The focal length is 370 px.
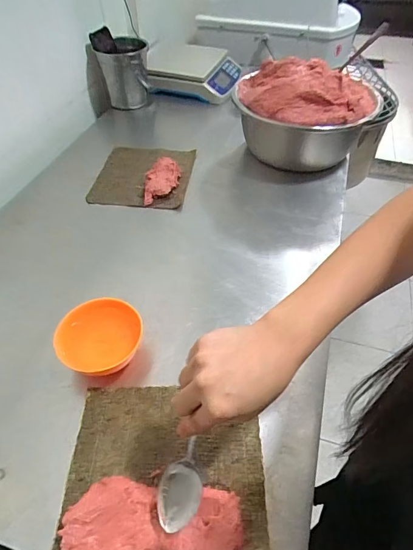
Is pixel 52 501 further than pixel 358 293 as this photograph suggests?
Yes

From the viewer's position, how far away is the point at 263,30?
1.195 meters

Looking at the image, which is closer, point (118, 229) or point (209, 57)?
point (118, 229)

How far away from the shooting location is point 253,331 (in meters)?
0.317

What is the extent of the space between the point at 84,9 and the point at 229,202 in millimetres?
782

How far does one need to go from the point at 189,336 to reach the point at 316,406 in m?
0.182

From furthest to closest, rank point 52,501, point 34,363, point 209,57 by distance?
point 209,57 > point 34,363 > point 52,501

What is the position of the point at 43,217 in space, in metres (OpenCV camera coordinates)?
(-0.292, -0.103, 0.668)

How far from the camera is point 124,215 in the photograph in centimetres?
68.5

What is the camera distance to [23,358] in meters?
0.491

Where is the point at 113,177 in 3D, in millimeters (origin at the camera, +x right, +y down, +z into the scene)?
(-184, -194, 741)

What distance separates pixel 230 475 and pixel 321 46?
1.242m

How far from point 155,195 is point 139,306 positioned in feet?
0.807

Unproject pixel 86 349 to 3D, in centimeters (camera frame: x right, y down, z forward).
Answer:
(-14.1, 8.8, 43.9)

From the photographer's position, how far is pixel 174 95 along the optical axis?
1003 millimetres

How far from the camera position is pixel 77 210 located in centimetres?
68.6

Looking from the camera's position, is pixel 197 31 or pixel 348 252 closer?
pixel 348 252

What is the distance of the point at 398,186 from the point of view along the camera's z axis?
2015 mm

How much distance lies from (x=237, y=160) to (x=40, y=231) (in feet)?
1.357

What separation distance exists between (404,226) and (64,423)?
1.354 feet

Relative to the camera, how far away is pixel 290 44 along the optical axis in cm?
118.9

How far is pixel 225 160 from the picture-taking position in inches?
31.00

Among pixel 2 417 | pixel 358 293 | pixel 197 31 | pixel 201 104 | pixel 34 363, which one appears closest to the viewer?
pixel 358 293
